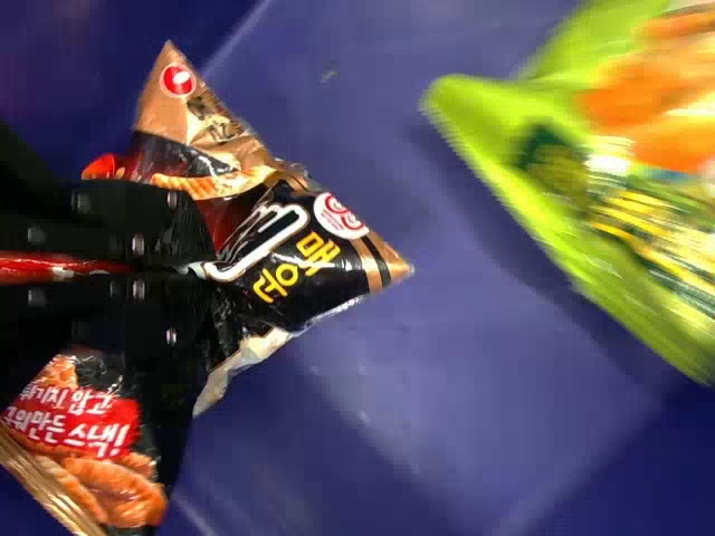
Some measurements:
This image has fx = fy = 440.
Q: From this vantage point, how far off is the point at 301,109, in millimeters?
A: In this image, the depth of the point at 301,109 is roughly 250 mm.
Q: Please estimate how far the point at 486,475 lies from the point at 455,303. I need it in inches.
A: The point at 486,475 and the point at 455,303 sit about 3.8 in from each other.
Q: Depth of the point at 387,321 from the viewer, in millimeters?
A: From the viewpoint of this photo, the point at 387,321 is 246 mm away.
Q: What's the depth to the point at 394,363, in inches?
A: From where the picture was taken, the point at 394,363 is about 9.7 in away.
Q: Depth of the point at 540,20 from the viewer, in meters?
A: From the lens, the point at 540,20 is about 0.234 m away.
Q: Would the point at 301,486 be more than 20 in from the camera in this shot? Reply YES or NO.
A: NO
